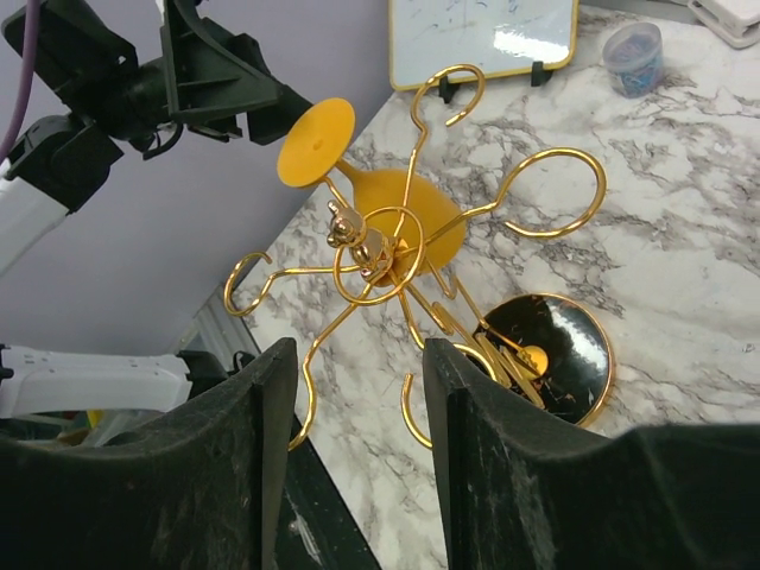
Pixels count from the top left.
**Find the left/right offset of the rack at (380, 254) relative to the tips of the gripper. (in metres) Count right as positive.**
+0.008

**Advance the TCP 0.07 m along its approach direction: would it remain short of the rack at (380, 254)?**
yep

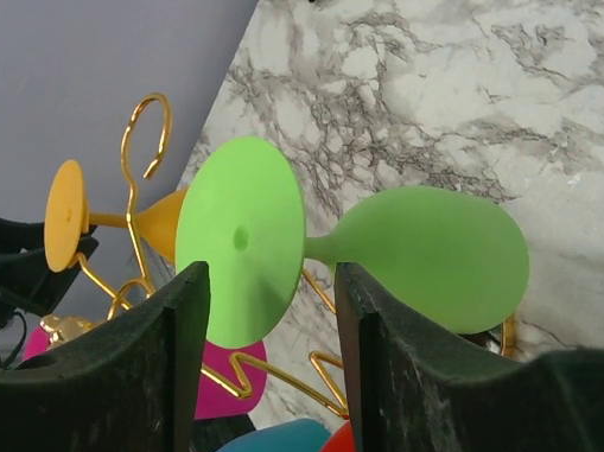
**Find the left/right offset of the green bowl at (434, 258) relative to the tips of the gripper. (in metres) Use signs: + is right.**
+0.072

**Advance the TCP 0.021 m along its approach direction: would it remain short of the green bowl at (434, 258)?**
yep

